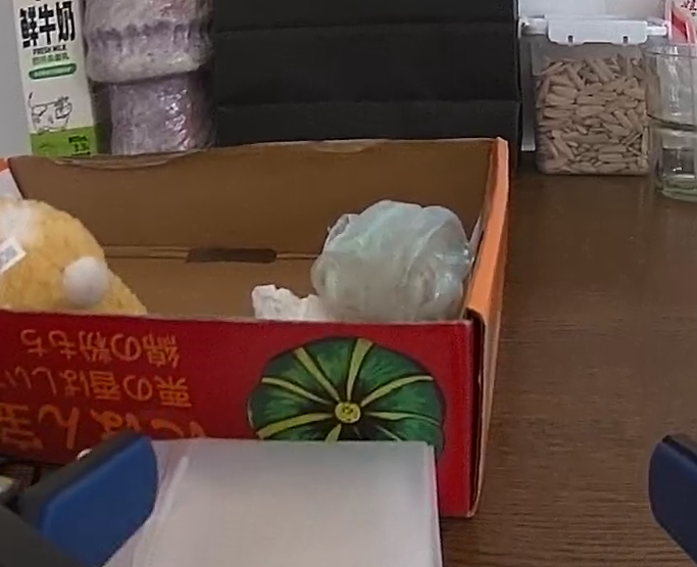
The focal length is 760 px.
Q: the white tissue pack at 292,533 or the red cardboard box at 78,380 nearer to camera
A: The white tissue pack.
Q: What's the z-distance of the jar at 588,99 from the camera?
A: Approximately 57.0 cm.
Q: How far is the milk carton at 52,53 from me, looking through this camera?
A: Approximately 68.3 cm.
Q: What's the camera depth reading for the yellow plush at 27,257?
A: Approximately 24.3 cm.
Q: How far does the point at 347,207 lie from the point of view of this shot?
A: Approximately 44.1 cm.
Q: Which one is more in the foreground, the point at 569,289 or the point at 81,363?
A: The point at 81,363.
